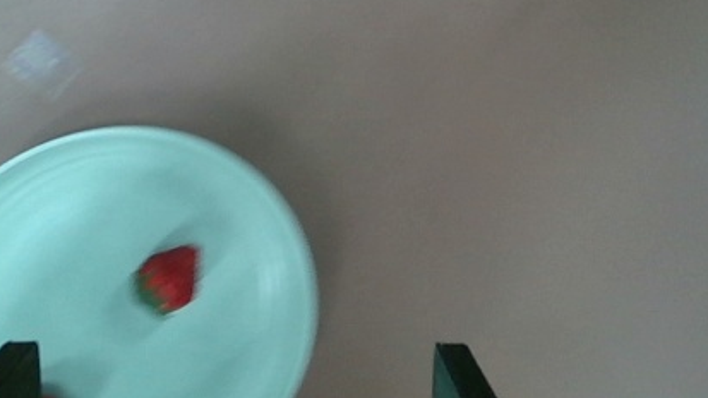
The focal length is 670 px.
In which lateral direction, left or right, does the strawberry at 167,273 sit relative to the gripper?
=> Left.
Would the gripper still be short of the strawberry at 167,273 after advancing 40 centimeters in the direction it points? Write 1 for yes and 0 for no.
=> 0
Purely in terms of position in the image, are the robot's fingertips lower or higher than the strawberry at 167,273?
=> Lower.
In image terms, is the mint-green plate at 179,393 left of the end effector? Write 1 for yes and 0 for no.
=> 1
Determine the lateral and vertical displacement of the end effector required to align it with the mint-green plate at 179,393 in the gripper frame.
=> 45 millimeters left / 108 millimeters down.
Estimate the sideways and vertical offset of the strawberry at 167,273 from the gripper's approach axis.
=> 47 millimeters left / 37 millimeters down.
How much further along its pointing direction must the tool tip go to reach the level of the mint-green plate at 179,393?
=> Roughly 181 millimeters.
